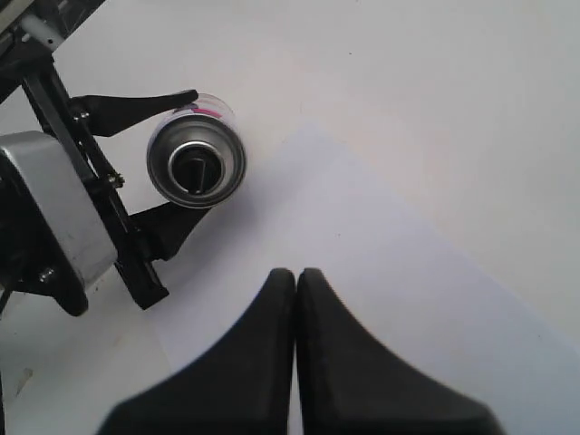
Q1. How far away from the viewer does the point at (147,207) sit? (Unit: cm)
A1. 49.1

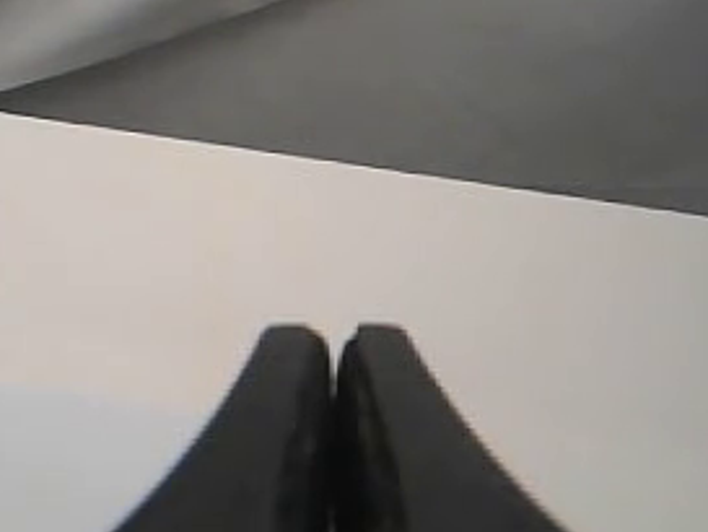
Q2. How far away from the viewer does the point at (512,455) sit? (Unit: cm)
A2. 51.3

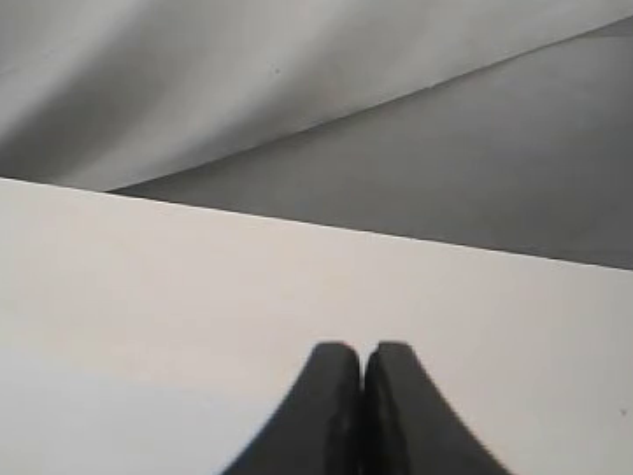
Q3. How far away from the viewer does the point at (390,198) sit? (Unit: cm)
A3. 104.5

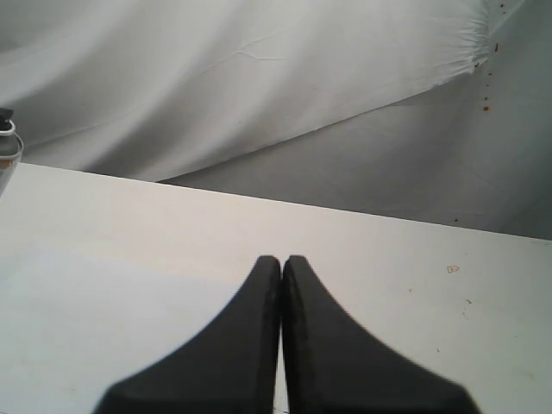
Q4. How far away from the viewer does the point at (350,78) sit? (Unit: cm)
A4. 89.3

